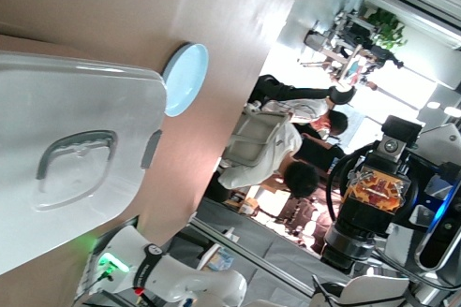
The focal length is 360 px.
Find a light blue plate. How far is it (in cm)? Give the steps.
Pixel: (185, 72)
Endpoints: (166, 115), (198, 44)
Size in pixels = √((198 - 166)² + (115 - 44)²) = 78 px
Physical size ≈ 18.1 cm
Distance = focal length × physical size / size in pixels = 360 × 18.1 / 78 = 83.5 cm
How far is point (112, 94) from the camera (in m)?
0.41
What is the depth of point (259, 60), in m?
1.38
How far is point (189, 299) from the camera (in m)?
1.09
